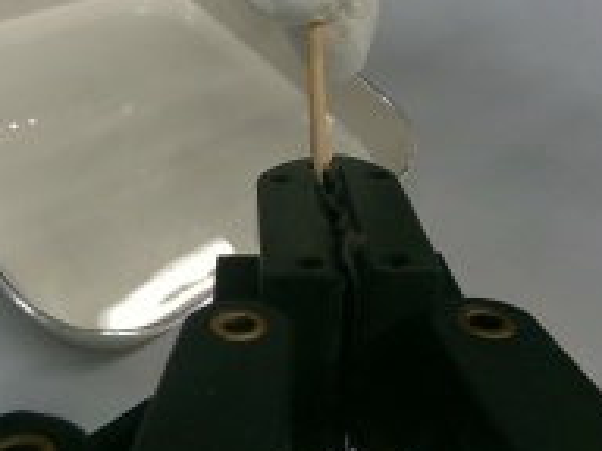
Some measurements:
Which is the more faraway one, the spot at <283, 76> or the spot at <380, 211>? spot at <283, 76>
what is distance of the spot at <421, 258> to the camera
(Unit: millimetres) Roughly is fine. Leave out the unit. 81
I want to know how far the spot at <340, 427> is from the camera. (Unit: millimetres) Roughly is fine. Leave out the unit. 83
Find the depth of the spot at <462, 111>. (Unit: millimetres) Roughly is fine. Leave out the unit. 294
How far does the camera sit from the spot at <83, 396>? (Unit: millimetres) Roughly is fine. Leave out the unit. 168
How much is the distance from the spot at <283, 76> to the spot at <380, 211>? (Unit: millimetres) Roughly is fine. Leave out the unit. 187
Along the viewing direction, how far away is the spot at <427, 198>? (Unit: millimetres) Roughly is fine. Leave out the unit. 252
